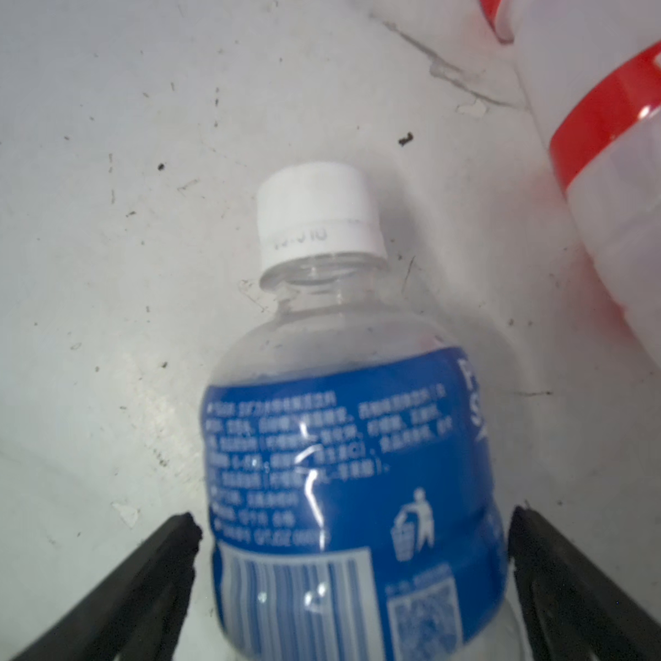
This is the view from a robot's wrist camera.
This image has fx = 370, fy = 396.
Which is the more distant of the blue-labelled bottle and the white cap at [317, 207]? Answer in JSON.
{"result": "white cap"}

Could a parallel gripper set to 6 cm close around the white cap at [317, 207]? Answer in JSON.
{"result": true}

